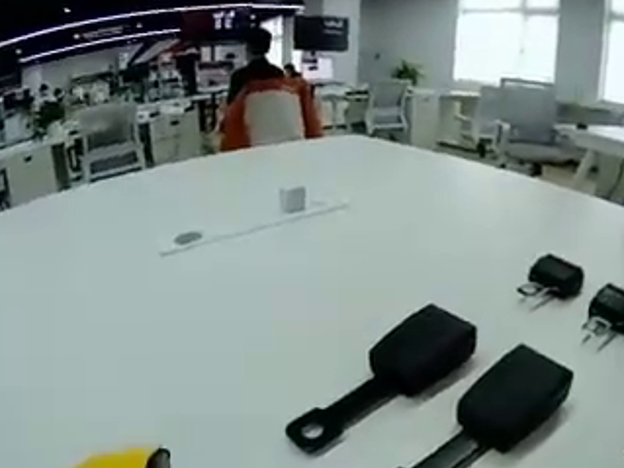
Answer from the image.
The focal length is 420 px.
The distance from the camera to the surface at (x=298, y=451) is 23 cm.
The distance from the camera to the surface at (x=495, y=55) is 474 cm.
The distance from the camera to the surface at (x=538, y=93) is 278 cm.
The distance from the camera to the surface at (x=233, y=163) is 100 cm.
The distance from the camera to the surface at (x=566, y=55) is 387 cm.
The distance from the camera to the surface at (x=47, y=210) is 75 cm.
